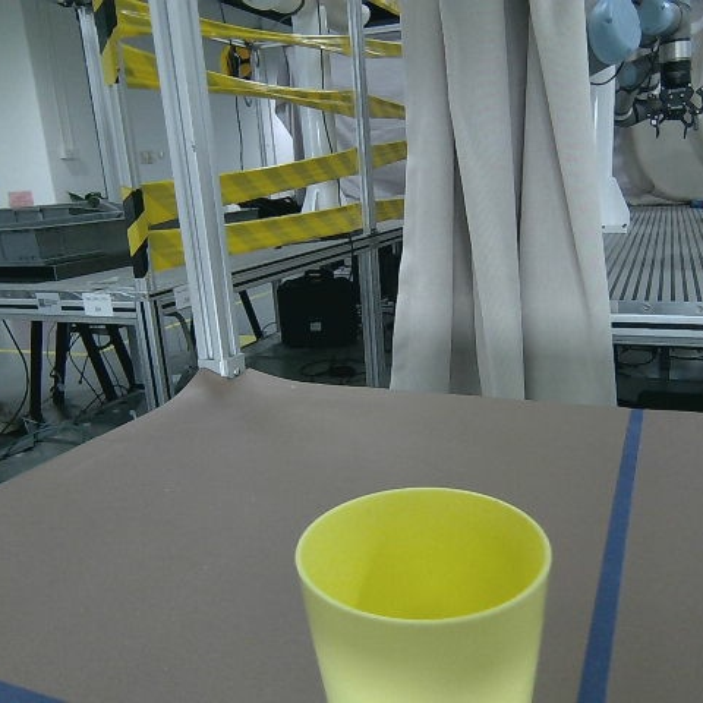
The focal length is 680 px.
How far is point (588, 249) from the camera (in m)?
1.025
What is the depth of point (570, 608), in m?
0.311
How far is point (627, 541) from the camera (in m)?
0.363
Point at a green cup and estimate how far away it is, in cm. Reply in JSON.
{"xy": [423, 579], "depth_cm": 24.2}
